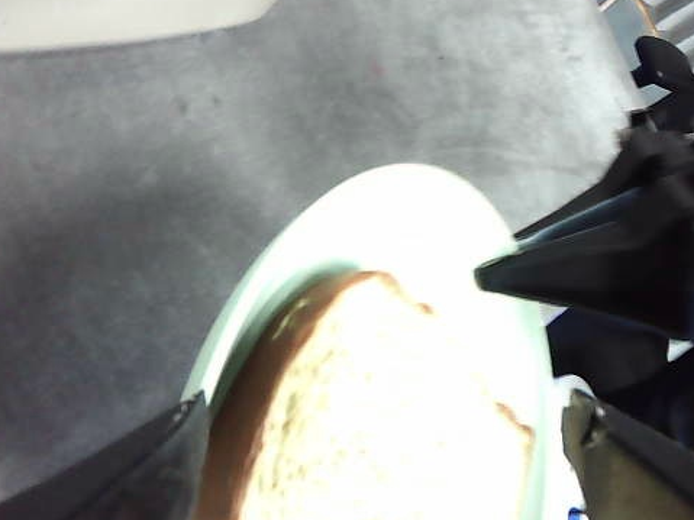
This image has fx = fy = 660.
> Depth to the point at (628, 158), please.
That's 25.6 cm.
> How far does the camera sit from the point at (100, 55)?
The camera is 37.8 cm from the point at (100, 55).
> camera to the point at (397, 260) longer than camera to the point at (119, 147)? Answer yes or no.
no
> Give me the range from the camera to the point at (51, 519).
8.5 cm.
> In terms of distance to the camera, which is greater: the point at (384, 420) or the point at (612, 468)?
The point at (384, 420) is the farther one.
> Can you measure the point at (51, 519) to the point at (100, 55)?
My estimate is 34.1 cm.
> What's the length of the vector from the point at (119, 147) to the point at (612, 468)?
32.2 cm
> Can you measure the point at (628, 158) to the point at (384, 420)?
About 16.2 cm apart.
